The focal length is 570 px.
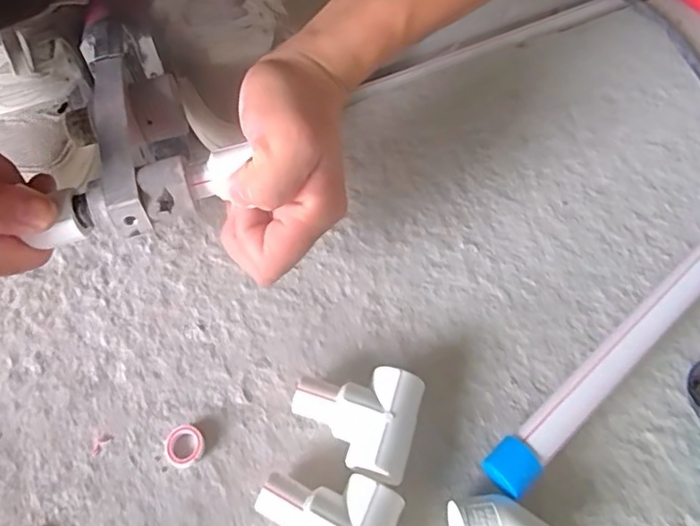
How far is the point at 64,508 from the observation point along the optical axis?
12.39 inches

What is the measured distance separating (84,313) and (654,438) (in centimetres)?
34.8

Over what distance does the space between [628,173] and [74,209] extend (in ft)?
1.257

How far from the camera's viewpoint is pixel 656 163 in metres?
0.431

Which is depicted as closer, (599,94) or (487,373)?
(487,373)

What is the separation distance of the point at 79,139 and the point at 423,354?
259 mm

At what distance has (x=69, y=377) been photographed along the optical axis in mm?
349

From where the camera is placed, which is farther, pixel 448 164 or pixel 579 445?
pixel 448 164

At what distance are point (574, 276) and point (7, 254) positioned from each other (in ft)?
1.121

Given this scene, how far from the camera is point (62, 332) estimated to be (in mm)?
364

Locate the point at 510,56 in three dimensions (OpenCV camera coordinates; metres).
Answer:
(0.143, -0.185, 0.493)

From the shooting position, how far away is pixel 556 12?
53.3 centimetres

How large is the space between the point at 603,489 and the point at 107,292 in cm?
31.5

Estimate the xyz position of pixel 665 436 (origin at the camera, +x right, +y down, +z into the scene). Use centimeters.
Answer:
(17.4, 9.3, 33.5)

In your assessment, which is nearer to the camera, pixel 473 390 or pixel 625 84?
pixel 473 390

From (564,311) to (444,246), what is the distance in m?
0.086

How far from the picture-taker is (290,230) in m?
0.298

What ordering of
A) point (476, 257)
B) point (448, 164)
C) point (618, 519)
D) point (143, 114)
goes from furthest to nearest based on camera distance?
point (448, 164)
point (476, 257)
point (143, 114)
point (618, 519)

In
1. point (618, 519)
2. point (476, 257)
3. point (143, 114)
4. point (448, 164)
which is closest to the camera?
point (618, 519)

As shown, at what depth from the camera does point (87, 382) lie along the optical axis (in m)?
0.348

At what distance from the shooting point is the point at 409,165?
43.0 cm

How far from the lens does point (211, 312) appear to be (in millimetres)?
370

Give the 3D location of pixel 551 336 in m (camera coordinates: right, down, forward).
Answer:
(0.123, 0.043, 0.363)
